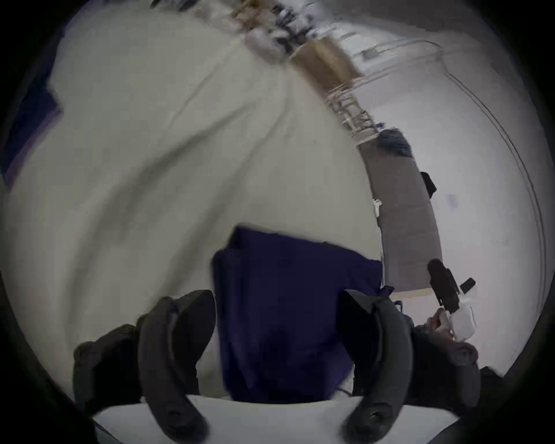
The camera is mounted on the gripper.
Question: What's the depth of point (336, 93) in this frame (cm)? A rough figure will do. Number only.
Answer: 108

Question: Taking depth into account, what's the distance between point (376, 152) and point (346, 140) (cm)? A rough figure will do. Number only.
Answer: 49

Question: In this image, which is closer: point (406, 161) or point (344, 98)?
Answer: point (406, 161)

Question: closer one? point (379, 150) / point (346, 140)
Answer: point (346, 140)

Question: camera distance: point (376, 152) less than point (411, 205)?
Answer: nope

